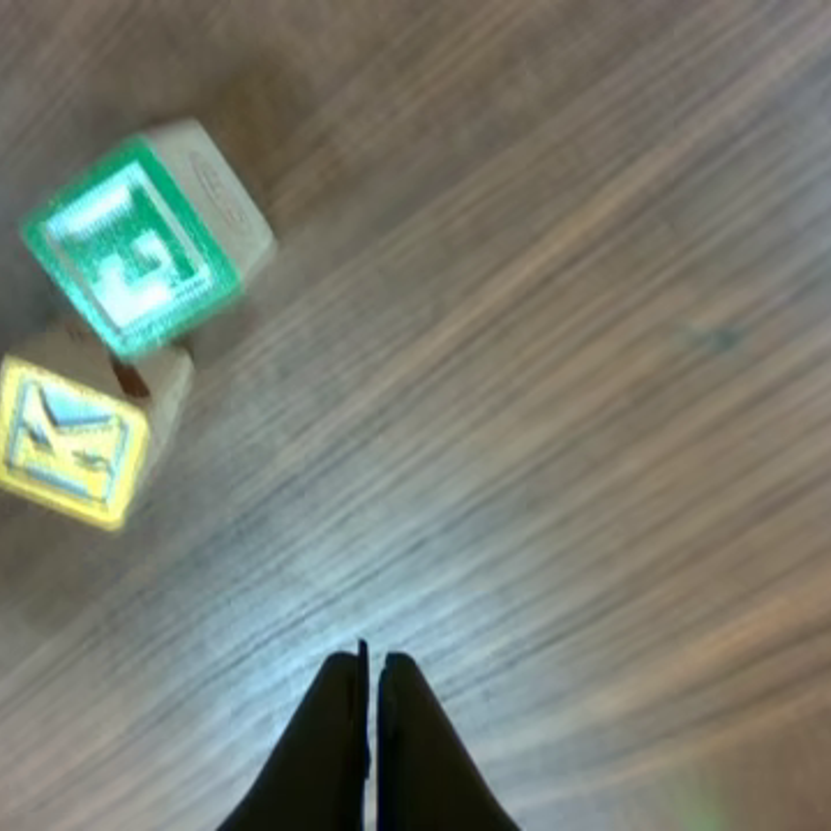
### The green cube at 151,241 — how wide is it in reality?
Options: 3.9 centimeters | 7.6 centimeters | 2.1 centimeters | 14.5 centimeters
3.9 centimeters

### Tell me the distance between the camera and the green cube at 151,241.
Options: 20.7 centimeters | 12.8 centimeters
12.8 centimeters

